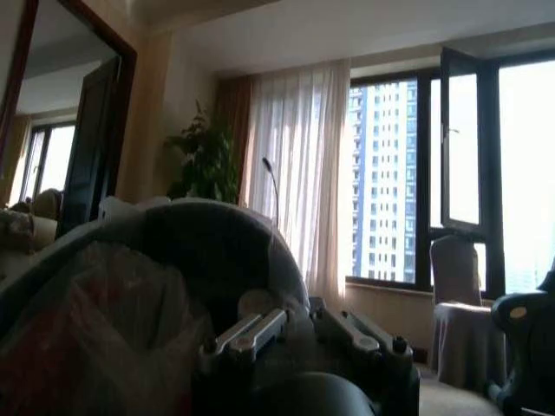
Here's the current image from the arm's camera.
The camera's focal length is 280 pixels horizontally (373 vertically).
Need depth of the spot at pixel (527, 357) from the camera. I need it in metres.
1.638 m.
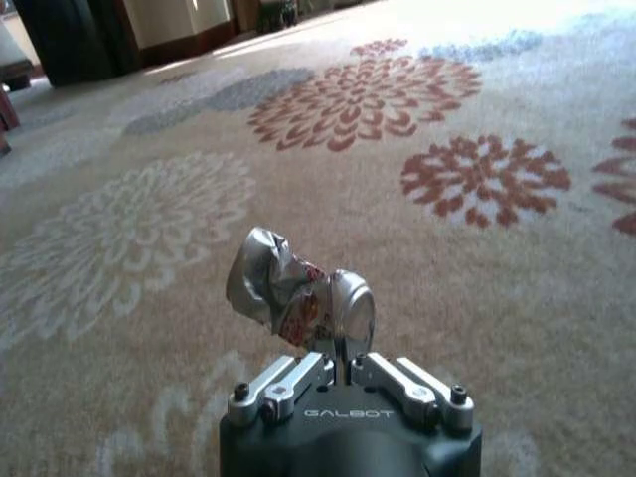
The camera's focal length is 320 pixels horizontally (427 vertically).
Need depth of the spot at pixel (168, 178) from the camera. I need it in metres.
0.653 m.
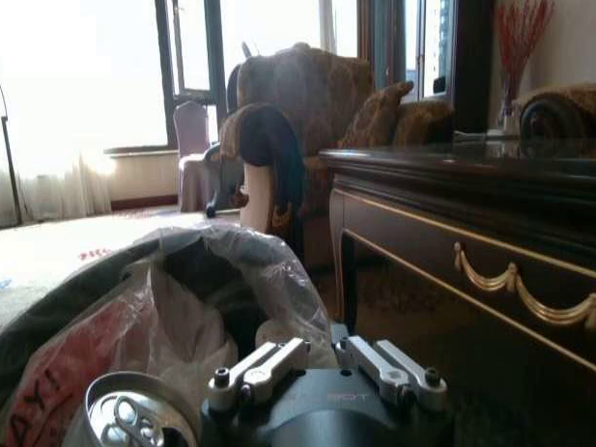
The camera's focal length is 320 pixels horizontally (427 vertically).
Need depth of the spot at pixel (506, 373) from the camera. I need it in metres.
0.920 m.
